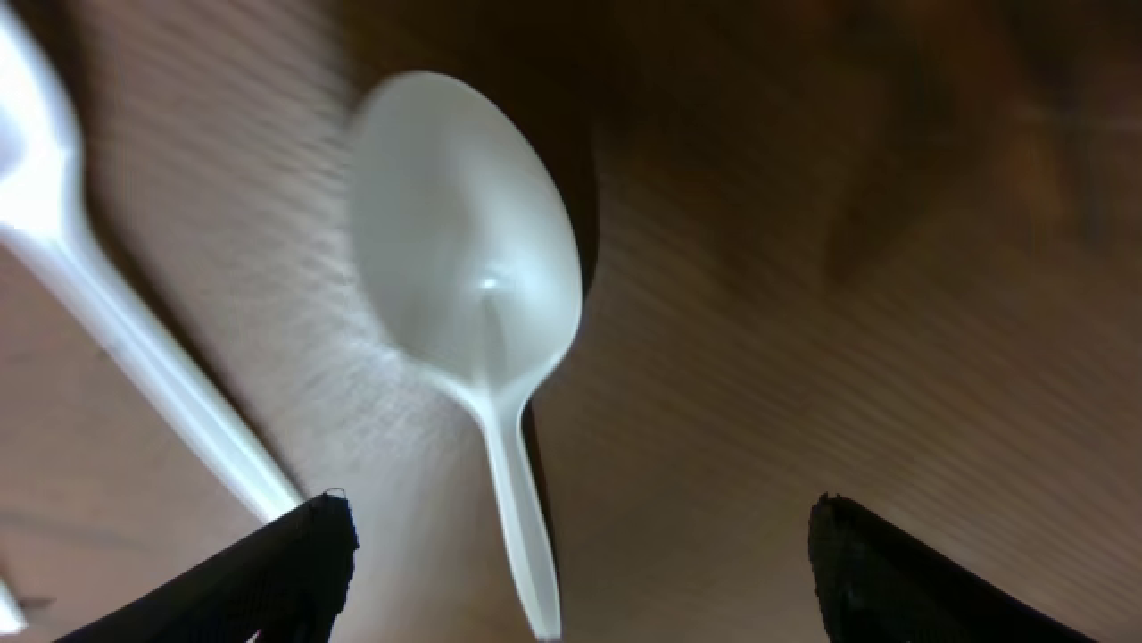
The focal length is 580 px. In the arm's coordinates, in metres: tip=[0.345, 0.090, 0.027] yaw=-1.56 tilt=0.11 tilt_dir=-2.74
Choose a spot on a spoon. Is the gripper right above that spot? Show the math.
Spoon: at (466, 250)
Going straight down, the gripper lands at: (565, 388)
Error right in the picture ≈ -0.019 m
Error up in the picture ≈ 0.033 m
Picture right, in the arm's axes = (cos(yaw), sin(yaw)) = (cos(-1.56), sin(-1.56)) = (0.011, -1.000)
Picture up, in the arm's axes = (-sin(yaw), cos(yaw)) = (1.000, 0.011)
Move = error right × picture right + error up × picture up = -0.019 × (0.011, -1.000) + 0.033 × (1.000, 0.011) = (0.033, 0.019) m
New position = tip + move = (0.345, 0.090) + (0.033, 0.019) = (0.378, 0.109) m
Distance to move = √(0.033² + 0.019²) = 0.038 m
Lined up (within 0.02 m)? 0.038 ≥ 0.02, so no
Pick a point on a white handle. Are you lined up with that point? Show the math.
White handle: at (65, 259)
Going straight down, the gripper lands at: (565, 388)
Error right in the picture ≈ -0.093 m
Error up in the picture ≈ 0.031 m
Picture right, in the arm's axes = (cos(yaw), sin(yaw)) = (cos(-1.56), sin(-1.56)) = (0.011, -1.000)
Picture up, in the arm's axes = (-sin(yaw), cos(yaw)) = (1.000, 0.011)
Move = error right × picture right + error up × picture up = -0.093 × (0.011, -1.000) + 0.031 × (1.000, 0.011) = (0.030, 0.093) m
New position = tip + move = (0.345, 0.090) + (0.030, 0.093) = (0.375, 0.183) m
Distance to move = √(0.030² + 0.093²) = 0.098 m
Lined up (within 0.02 m)? 0.098 ≥ 0.02, so no
